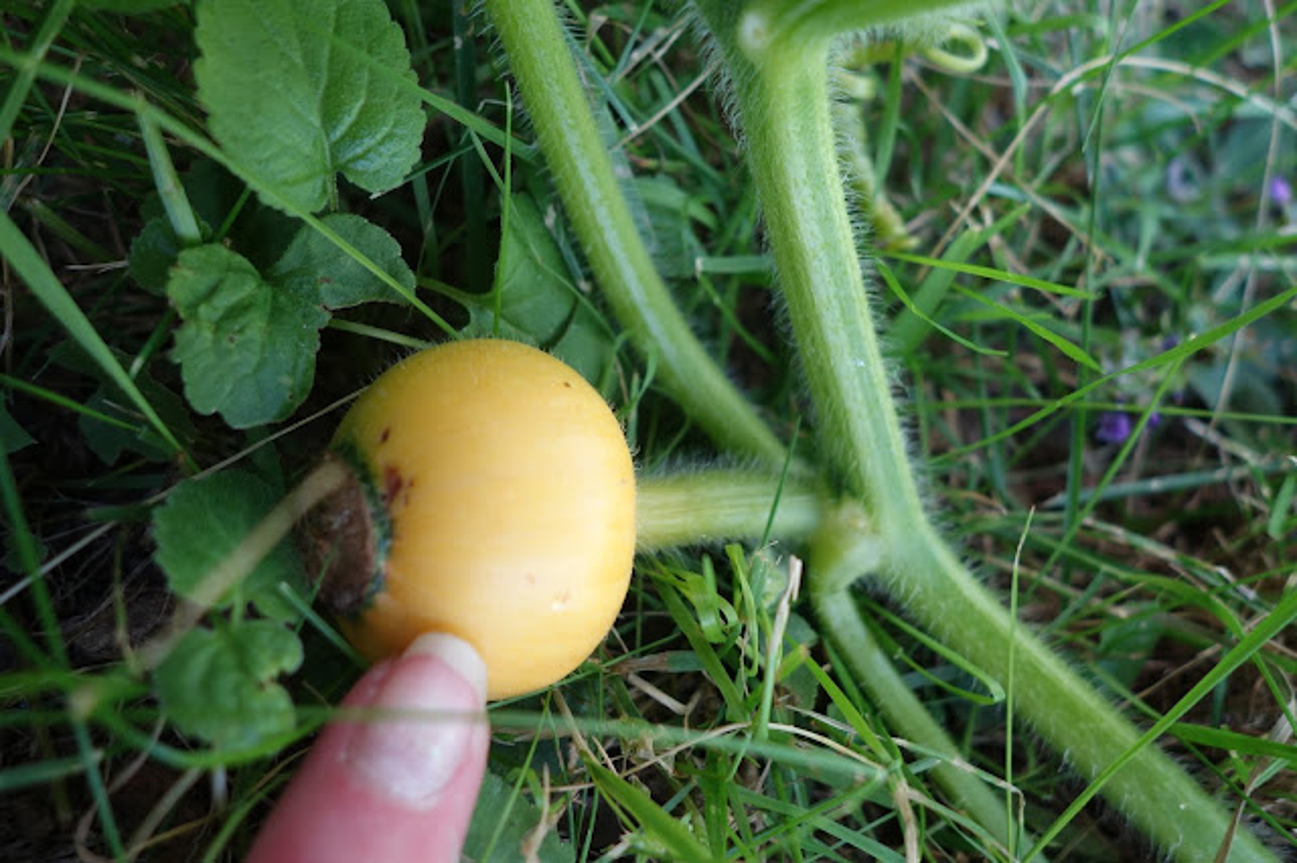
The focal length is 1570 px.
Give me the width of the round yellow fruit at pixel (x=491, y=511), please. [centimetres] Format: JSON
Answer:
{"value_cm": 4.1}
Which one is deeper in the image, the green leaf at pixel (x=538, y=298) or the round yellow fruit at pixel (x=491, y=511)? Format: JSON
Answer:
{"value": "green leaf"}
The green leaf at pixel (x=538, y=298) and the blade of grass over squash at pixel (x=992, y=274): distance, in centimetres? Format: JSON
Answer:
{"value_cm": 6.5}
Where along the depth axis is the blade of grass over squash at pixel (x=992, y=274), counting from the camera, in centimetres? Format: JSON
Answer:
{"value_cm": 22.4}
